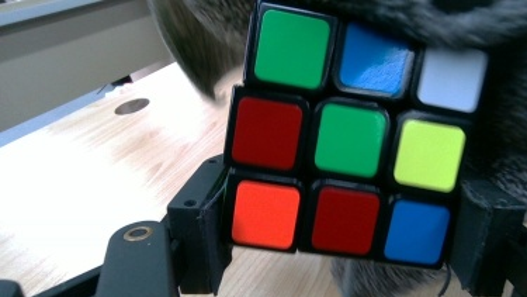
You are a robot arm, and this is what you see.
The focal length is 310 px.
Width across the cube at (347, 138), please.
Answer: 1.6 cm.
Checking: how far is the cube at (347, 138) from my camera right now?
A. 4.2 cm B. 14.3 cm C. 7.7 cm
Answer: C
